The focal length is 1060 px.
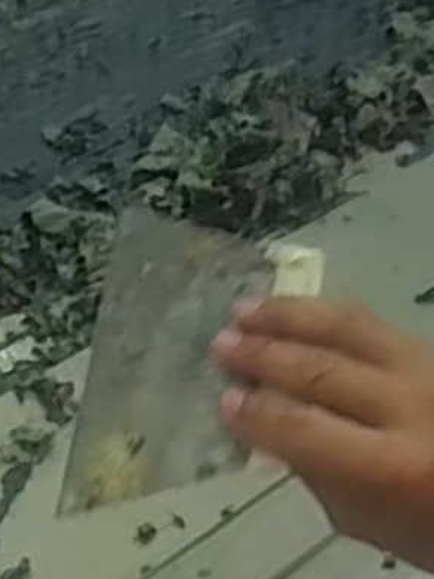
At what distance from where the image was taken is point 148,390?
1.464 feet

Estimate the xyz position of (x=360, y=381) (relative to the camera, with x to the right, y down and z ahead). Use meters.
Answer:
(0.053, 0.034, 0.393)

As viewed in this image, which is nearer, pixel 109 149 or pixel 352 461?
pixel 352 461

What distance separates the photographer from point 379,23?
98.6cm

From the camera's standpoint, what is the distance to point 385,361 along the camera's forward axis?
0.401 meters

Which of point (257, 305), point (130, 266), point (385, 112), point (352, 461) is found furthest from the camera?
point (385, 112)

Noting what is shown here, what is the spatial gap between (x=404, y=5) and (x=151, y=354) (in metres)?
0.658

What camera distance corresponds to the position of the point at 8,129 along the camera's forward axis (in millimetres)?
833

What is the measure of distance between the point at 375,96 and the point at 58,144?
0.251m

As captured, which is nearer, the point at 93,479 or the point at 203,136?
the point at 93,479

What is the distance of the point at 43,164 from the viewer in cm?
79.5

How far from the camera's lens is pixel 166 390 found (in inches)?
17.47

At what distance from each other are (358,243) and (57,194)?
0.703ft

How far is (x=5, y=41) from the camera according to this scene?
93.6 cm

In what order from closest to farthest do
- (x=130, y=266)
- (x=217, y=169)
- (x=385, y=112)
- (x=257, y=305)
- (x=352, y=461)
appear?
(x=352, y=461) < (x=257, y=305) < (x=130, y=266) < (x=217, y=169) < (x=385, y=112)

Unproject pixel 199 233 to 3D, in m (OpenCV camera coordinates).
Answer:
(-0.008, -0.024, 0.471)

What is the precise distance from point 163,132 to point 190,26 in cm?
20.8

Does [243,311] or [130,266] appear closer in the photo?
[243,311]

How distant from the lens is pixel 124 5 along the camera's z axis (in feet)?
3.267

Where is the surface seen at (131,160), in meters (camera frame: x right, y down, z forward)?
(-0.062, -0.093, 0.779)

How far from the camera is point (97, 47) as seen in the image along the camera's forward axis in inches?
36.69

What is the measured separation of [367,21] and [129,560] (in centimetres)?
61.4

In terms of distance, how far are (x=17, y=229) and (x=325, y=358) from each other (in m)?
0.355
